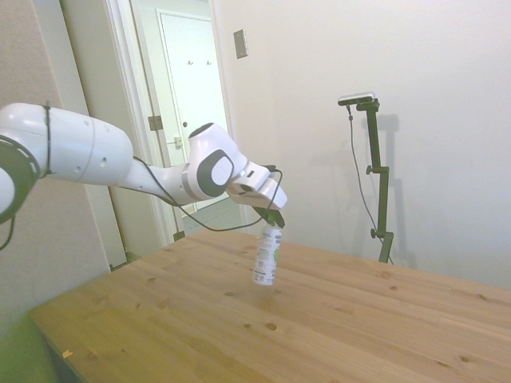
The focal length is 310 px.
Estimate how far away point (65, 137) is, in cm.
44.7
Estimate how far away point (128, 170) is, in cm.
54.1
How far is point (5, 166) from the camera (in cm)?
36.1
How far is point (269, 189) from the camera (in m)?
0.736
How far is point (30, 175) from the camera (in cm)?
39.3
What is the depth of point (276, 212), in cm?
84.1
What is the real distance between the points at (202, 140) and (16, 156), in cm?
36.1
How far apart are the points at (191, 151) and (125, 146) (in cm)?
18.9
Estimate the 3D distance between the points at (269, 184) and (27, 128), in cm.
47.0
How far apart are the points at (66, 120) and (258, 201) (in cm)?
46.1
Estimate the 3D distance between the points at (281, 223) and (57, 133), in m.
0.575
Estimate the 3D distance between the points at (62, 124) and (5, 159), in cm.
10.3
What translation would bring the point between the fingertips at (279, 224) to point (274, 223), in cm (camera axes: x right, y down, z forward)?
-1.3, -0.2, 0.6
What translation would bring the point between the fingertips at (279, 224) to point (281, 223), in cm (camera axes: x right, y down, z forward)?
0.5, -0.5, -2.3
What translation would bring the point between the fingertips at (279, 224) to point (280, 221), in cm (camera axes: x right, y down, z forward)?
0.2, -1.2, -2.7
